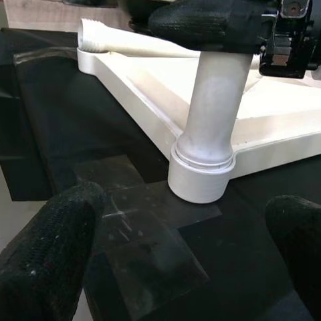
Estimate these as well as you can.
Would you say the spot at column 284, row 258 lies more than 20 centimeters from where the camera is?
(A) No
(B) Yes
A
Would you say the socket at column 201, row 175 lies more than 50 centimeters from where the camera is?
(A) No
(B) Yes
A
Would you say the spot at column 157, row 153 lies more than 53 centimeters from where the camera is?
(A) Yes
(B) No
B
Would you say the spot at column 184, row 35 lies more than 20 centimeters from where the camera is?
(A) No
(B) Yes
A
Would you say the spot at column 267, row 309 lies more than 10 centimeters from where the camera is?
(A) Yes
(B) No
A
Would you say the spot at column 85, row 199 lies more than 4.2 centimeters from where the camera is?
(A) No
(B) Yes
B
